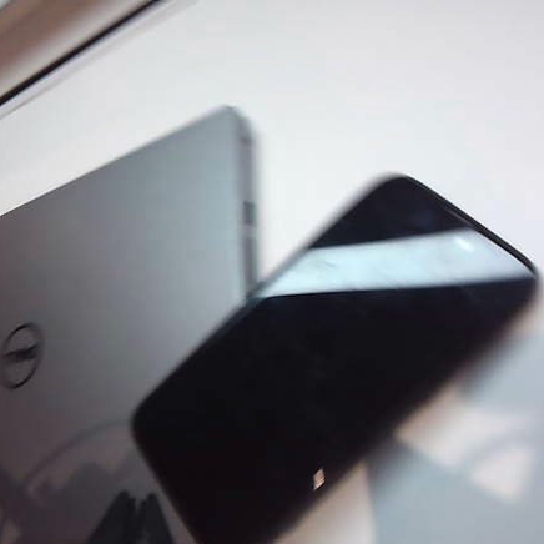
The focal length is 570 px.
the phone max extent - 165 mm
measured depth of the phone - 221 mm
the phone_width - 81 mm
